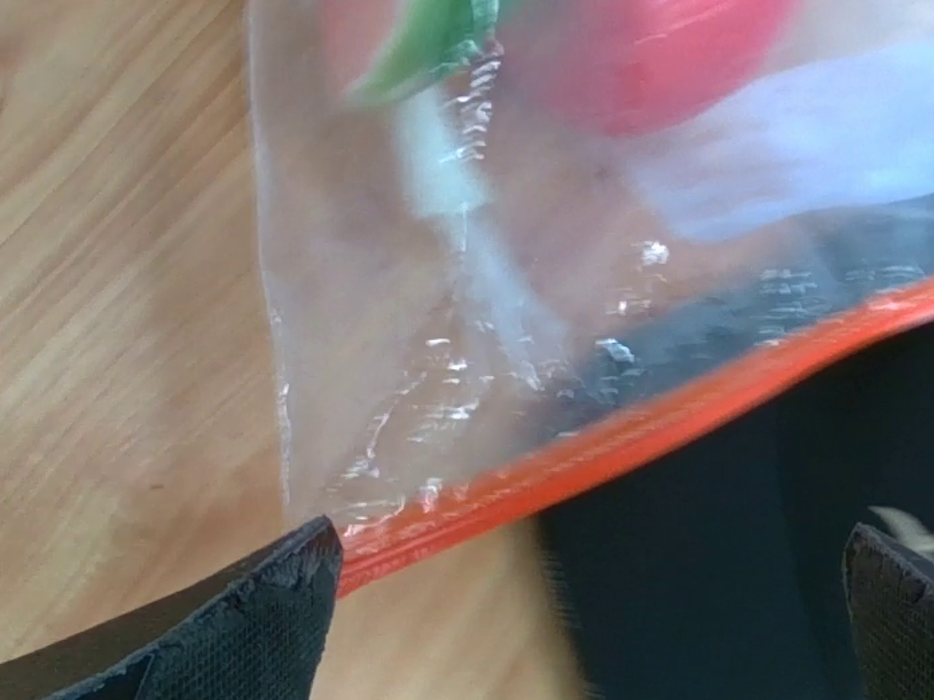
Query: Fingertips to the zip-top bag at [527, 289]: how far? Round it. Tell me briefly.
Result: Distance is 4 inches.
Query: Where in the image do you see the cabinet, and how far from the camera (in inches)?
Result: I can't see the cabinet here.
